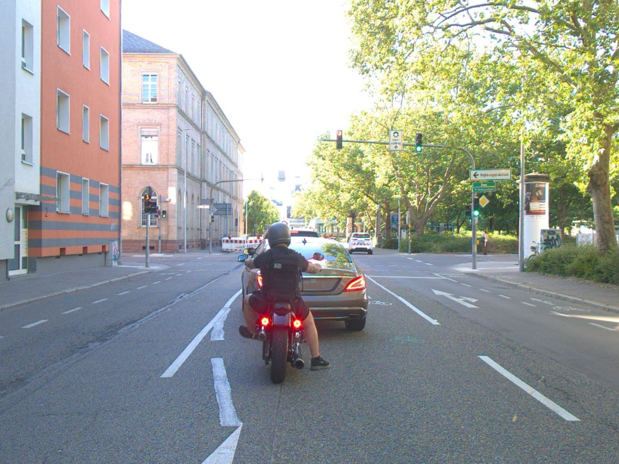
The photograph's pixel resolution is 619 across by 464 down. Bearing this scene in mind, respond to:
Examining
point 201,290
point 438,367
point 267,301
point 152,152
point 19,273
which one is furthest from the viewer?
point 152,152

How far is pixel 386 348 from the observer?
352 inches

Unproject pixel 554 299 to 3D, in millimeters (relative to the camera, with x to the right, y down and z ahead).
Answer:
(6314, 1644, 17230)

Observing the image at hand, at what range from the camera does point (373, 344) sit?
30.6ft

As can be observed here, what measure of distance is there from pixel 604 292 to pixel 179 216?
37.6 metres

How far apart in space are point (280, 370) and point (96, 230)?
22.7 meters

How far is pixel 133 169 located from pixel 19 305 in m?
34.6

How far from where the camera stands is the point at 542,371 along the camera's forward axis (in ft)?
25.1

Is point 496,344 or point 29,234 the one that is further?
point 29,234

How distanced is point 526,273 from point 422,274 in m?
3.92

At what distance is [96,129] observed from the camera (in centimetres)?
2763

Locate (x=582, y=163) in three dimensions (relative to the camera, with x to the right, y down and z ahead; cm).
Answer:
(889, -212, 2180)

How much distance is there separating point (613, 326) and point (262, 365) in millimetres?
7511

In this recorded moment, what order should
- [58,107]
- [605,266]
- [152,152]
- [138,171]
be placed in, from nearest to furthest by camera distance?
1. [605,266]
2. [58,107]
3. [138,171]
4. [152,152]

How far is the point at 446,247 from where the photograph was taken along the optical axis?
2088 inches

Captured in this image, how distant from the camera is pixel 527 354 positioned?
8.77 m

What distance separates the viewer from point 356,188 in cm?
7175

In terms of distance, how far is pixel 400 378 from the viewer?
23.6 feet

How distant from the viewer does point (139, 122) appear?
48.2 m

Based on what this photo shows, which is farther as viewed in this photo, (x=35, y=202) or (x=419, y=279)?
(x=419, y=279)

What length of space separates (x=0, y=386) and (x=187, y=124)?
47.4 m

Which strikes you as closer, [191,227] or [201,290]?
[201,290]

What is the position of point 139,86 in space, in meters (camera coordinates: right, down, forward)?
(-12.19, -9.99, 48.19)
